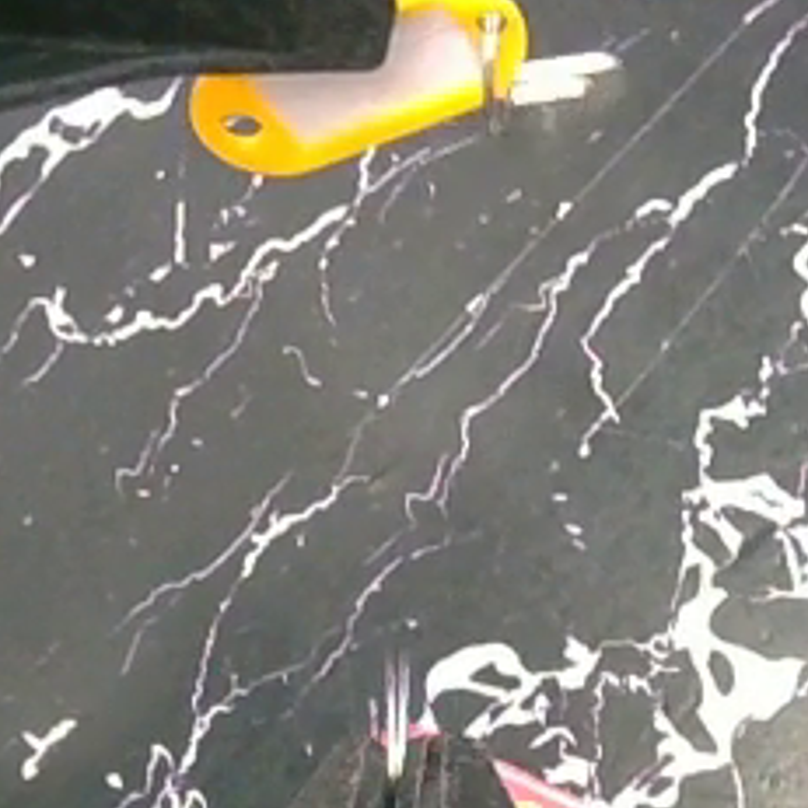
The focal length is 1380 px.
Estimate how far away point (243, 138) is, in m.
0.191
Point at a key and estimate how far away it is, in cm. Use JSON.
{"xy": [351, 96], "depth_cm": 18.1}
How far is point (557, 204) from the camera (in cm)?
30.9
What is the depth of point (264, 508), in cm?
30.4
